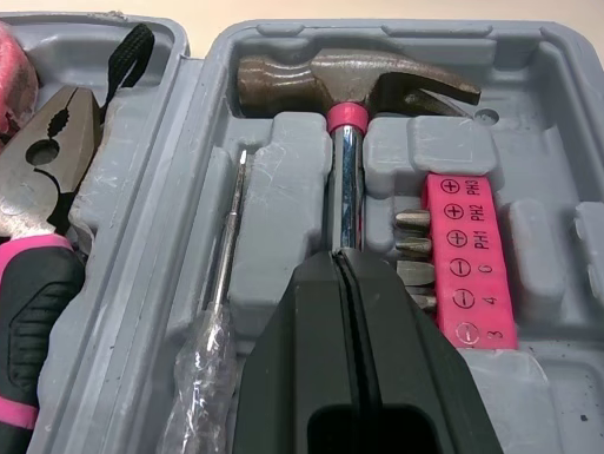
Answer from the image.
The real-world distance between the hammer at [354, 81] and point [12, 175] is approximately 101 millimetres.
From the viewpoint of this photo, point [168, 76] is 145 millimetres away.
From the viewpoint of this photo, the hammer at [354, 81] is 139 millimetres away.
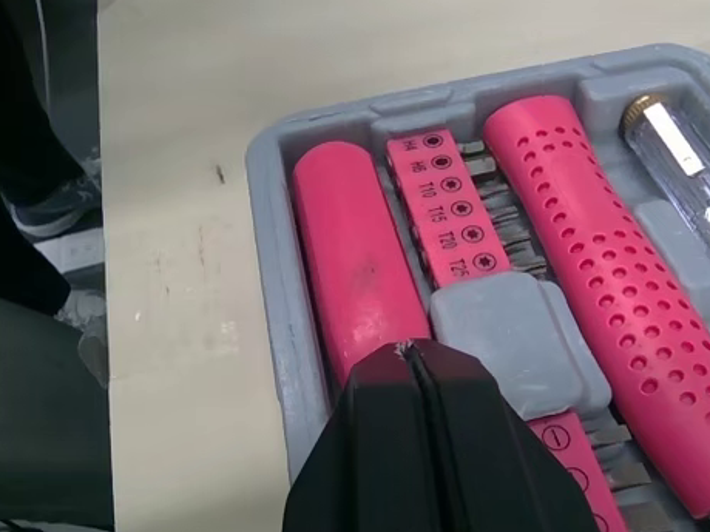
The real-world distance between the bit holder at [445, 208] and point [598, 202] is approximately 33 millimetres.
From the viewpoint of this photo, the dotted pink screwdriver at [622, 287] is 119 millimetres away.
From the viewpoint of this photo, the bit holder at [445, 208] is 140 millimetres away.
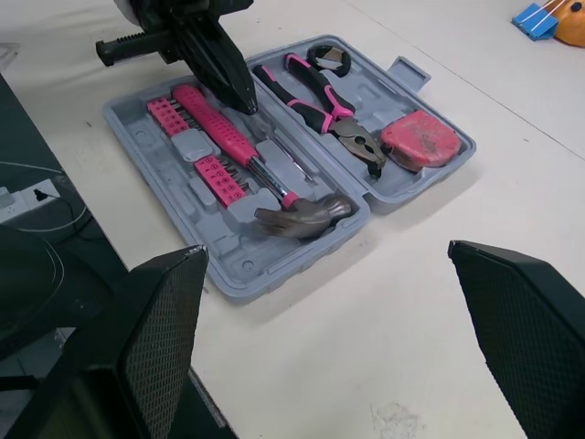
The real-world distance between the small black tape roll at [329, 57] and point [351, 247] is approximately 225 millimetres.
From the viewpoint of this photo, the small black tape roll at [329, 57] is 379 millimetres away.
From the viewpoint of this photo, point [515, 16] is 508 millimetres away.
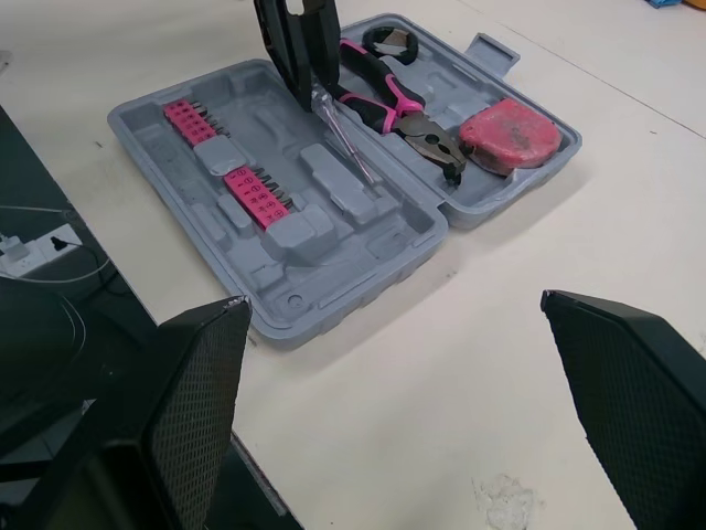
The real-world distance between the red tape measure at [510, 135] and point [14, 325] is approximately 399 millimetres.
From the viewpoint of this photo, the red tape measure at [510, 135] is 285 millimetres away.
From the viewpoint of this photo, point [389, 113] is 293 millimetres away.
